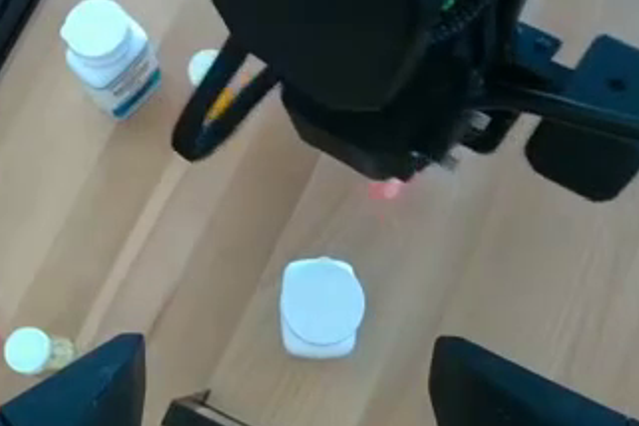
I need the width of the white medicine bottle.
About 5.2 cm, judging by the image.
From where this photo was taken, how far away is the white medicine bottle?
The depth is 39.6 cm.
